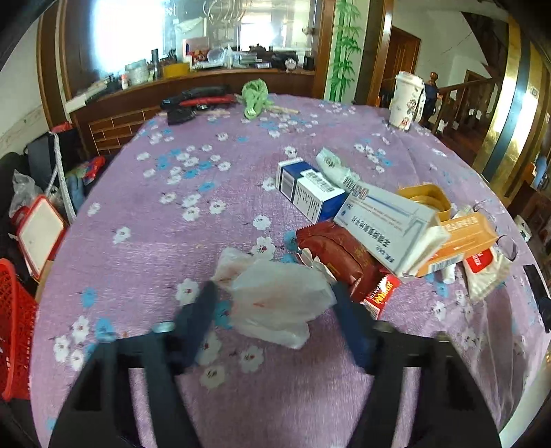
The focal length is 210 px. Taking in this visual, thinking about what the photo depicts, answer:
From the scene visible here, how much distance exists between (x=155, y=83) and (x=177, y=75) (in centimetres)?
9.7

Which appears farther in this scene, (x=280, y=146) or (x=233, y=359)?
(x=280, y=146)

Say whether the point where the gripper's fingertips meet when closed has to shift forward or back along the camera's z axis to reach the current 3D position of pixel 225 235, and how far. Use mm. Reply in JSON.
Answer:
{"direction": "forward", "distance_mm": 75}

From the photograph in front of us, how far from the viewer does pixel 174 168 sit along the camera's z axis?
28.3cm

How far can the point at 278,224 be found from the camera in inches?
8.64

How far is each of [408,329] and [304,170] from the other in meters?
0.20

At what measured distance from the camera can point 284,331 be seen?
104mm

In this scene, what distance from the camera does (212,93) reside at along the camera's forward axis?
1.451 feet

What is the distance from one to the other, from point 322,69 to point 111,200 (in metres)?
0.83

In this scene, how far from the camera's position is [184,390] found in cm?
10.8

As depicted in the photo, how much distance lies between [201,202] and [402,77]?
624 mm

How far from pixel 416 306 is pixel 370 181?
199mm

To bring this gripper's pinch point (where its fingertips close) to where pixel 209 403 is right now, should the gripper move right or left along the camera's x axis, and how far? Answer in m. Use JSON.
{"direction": "left", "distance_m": 0.045}

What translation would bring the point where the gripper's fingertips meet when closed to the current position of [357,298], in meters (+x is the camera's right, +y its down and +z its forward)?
(0.060, 0.015, 0.008)

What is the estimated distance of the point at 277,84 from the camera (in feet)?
2.19

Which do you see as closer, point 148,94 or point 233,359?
point 233,359

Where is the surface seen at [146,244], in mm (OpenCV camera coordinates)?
(-131, 16, 189)

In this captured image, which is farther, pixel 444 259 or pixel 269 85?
pixel 269 85

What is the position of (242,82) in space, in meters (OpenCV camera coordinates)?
(-0.116, -0.540, 0.636)

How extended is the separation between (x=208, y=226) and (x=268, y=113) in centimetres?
38.4

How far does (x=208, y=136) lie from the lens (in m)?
0.36

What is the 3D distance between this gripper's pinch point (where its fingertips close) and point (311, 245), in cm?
4.4

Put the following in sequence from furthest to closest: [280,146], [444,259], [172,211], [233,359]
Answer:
1. [280,146]
2. [172,211]
3. [444,259]
4. [233,359]

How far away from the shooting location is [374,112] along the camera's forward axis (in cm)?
58.9

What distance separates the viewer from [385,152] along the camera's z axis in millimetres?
374

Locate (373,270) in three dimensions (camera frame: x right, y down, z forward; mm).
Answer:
(74, 31, 143)

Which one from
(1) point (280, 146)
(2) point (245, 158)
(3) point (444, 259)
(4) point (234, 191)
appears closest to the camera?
(3) point (444, 259)
